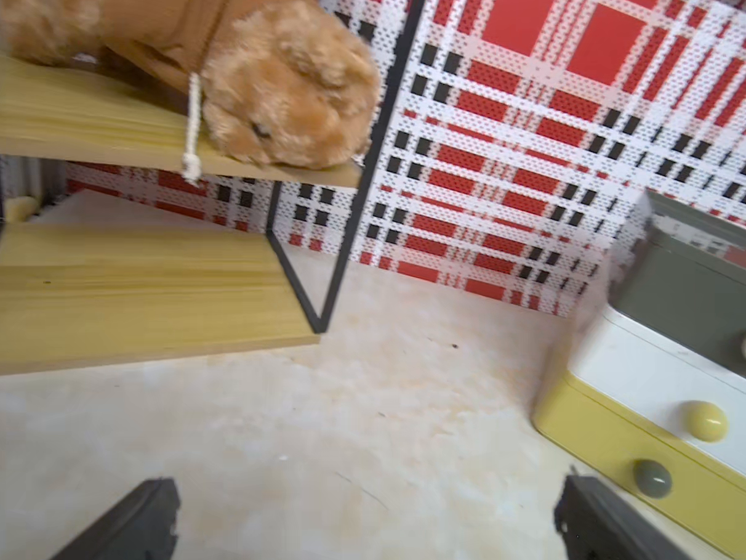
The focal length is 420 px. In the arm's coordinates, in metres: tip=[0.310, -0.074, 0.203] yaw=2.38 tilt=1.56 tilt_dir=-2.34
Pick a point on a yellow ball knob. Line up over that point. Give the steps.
Yellow ball knob: at (707, 424)
Going straight down, the gripper lands: below the picture
Offset right in the picture ~ 0.298 m
Offset up in the picture ~ 0.169 m
Picture right, in the arm's axes = (cos(yaw), sin(yaw)) = (cos(2.38), sin(2.38)) = (-0.724, 0.690)
Picture up, in the arm's axes = (-sin(yaw), cos(yaw)) = (-0.690, -0.724)
Move = offset right * picture right + offset up * picture up = 0.298 * (-0.724, 0.690) + 0.169 * (-0.690, -0.724) = (-0.332, 0.083) m
Goal = tip + move = (0.310, -0.074) + (-0.332, 0.083) = (-0.022, 0.009) m
Distance to move = sqrt((-0.332)**2 + 0.083**2) = 0.342 m
Lined up to begin with (within 0.02 m)? 0.342 >= 0.02, so no
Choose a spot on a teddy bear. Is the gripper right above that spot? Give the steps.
Teddy bear: at (202, 18)
Going straight down, the gripper lands: below the picture
Offset right in the picture ~ -0.127 m
Offset up in the picture ~ 0.237 m
Picture right, in the arm's axes = (cos(yaw), sin(yaw)) = (cos(2.38), sin(2.38)) = (-0.724, 0.690)
Picture up, in the arm's axes = (-sin(yaw), cos(yaw)) = (-0.690, -0.724)
Move = offset right * picture right + offset up * picture up = -0.127 * (-0.724, 0.690) + 0.237 * (-0.690, -0.724) = (-0.072, -0.259) m
Goal = tip + move = (0.310, -0.074) + (-0.072, -0.259) = (0.238, -0.333) m
Distance to move = sqrt((-0.072)**2 + (-0.259)**2) = 0.269 m
Lined up (within 0.02 m)? 0.269 >= 0.02, so no
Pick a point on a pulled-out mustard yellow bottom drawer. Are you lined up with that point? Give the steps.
Pulled-out mustard yellow bottom drawer: at (736, 516)
Going straight down, the gripper lands: below the picture
Offset right in the picture ~ 0.367 m
Offset up in the picture ~ 0.155 m
Picture right, in the arm's axes = (cos(yaw), sin(yaw)) = (cos(2.38), sin(2.38)) = (-0.724, 0.690)
Picture up, in the arm's axes = (-sin(yaw), cos(yaw)) = (-0.690, -0.724)
Move = offset right * picture right + offset up * picture up = 0.367 * (-0.724, 0.690) + 0.155 * (-0.690, -0.724) = (-0.373, 0.141) m
Goal = tip + move = (0.310, -0.074) + (-0.373, 0.141) = (-0.063, 0.067) m
Distance to move = sqrt((-0.373)**2 + 0.141**2) = 0.399 m
Lined up (within 0.02 m)? 0.399 >= 0.02, so no
